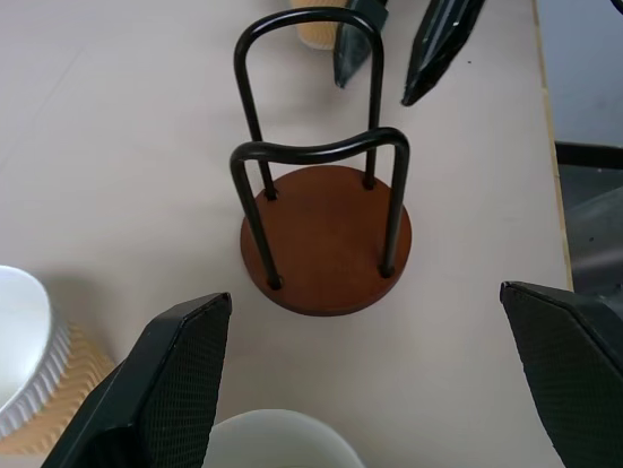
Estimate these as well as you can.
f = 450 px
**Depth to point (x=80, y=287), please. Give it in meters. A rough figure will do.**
0.26 m or so.

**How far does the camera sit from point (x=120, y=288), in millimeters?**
The camera is 253 mm from point (x=120, y=288).

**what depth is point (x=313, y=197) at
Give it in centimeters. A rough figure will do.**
Approximately 26 cm.

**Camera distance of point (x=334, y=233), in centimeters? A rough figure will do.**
Maybe 25 cm.

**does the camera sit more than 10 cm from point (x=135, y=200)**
yep

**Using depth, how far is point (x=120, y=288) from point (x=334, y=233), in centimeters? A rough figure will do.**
About 13 cm.

